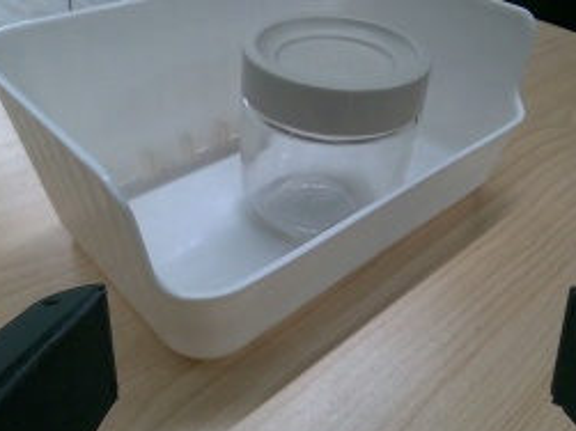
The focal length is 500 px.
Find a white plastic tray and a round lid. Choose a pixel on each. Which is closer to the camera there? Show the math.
White plastic tray: at (118, 74), depth ≈ 24.1 cm
Round lid: at (336, 72), depth ≈ 20.4 cm
Compare the depths: 20.4 < 24.1
Closer to the camera: round lid
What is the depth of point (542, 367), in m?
0.213
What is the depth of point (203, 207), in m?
0.271
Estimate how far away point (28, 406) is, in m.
0.067
